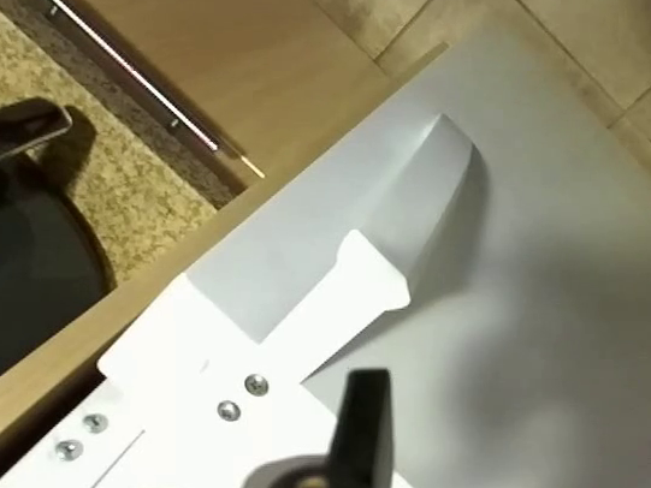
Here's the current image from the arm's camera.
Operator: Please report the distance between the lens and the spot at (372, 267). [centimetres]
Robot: ~32.8 cm
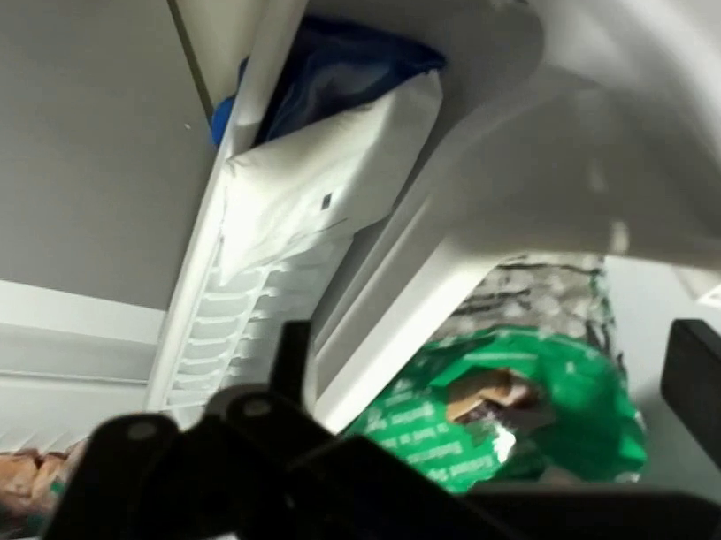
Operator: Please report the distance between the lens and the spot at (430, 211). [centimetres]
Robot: ~22.7 cm
